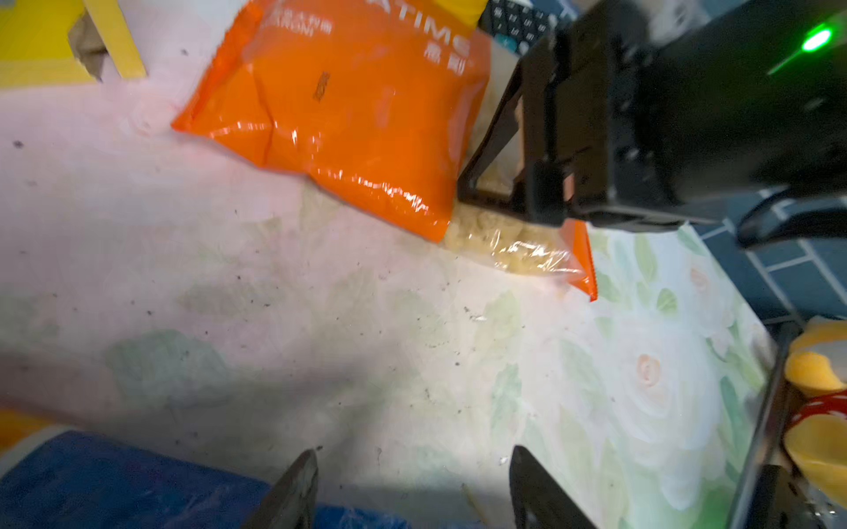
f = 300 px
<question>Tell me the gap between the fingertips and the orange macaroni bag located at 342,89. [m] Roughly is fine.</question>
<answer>0.17 metres</answer>
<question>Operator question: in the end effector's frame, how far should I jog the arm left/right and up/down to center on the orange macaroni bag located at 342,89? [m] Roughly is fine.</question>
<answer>left: 0.04 metres / up: 0.11 metres</answer>
